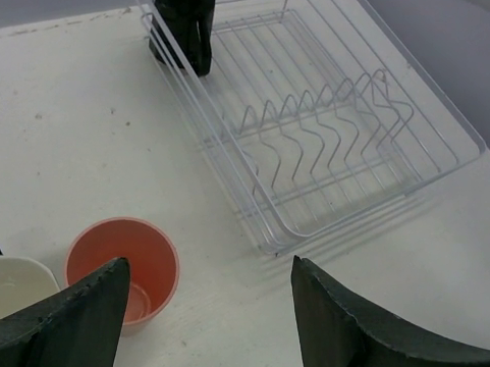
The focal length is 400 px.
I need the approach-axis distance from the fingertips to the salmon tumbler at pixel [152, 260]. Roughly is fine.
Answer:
13 cm
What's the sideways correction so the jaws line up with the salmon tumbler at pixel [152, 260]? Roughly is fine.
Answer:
Left: 6 cm
